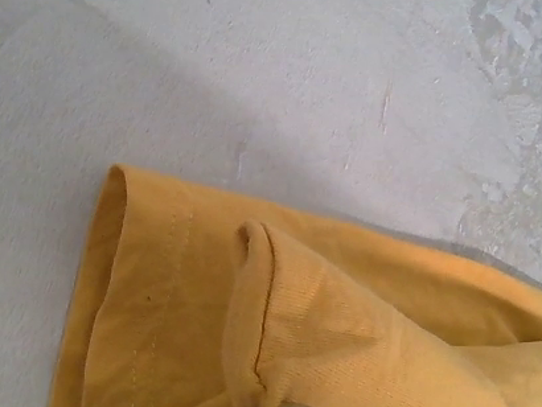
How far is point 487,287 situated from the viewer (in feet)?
0.802

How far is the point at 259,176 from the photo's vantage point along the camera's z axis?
19.4 centimetres

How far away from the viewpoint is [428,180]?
242mm

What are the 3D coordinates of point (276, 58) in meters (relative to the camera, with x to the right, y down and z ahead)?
(0.002, -0.055, 0.201)

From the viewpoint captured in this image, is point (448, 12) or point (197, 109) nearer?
point (197, 109)

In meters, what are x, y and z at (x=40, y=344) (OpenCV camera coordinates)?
(-0.069, 0.042, 0.150)

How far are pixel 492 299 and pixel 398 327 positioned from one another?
0.144 m

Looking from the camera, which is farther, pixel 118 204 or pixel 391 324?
pixel 118 204

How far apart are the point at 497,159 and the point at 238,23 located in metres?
0.156

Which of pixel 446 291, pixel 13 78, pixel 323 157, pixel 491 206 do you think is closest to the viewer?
pixel 13 78

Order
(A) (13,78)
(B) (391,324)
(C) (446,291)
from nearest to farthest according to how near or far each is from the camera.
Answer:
(B) (391,324), (A) (13,78), (C) (446,291)

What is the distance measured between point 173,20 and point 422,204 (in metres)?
0.134

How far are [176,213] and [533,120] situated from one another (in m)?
0.218

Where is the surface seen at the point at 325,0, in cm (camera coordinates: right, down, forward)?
(2.2, -8.2, 21.6)

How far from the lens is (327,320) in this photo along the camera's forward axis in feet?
0.352

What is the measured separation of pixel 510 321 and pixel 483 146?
89mm

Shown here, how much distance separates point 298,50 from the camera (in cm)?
20.7

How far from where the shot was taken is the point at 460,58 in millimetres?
258

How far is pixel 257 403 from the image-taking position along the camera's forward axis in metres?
0.089

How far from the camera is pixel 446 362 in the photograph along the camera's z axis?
0.140 meters

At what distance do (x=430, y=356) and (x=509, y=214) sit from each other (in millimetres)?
166

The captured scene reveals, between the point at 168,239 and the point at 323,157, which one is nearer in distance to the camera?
the point at 168,239

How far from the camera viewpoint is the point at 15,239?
0.149 meters
